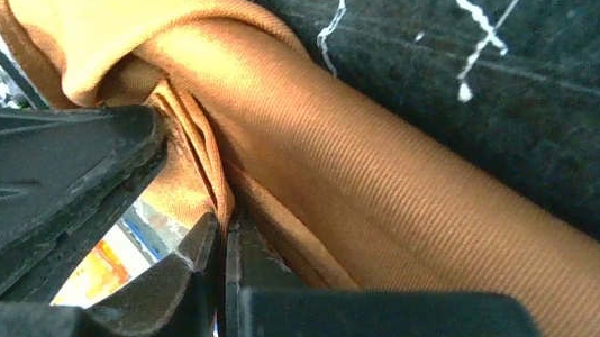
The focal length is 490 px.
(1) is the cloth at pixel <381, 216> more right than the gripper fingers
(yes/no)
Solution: Yes
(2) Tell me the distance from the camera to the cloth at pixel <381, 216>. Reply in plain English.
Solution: The cloth at pixel <381, 216> lies at roughly 8.1 centimeters from the camera.
